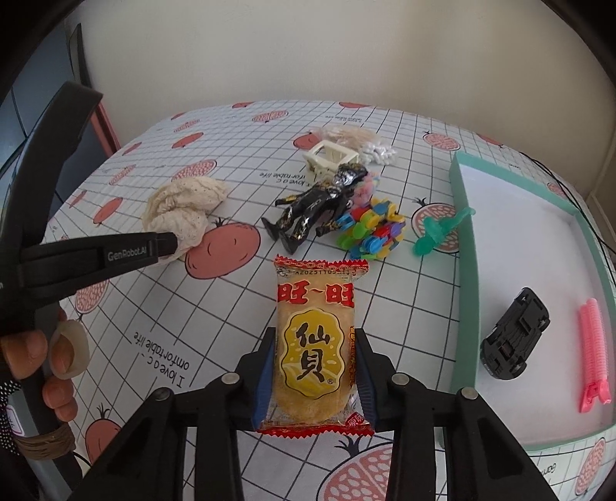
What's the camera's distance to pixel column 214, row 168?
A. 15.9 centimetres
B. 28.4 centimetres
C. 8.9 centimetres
B.
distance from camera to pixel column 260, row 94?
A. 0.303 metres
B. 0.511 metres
B.
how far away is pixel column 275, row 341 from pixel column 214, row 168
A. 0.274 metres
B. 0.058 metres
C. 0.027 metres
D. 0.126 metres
A.
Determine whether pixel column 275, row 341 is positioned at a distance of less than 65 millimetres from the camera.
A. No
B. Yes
A.
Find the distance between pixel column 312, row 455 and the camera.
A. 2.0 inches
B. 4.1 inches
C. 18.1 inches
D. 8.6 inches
B.
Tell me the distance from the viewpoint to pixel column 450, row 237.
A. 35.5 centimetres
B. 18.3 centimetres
B.
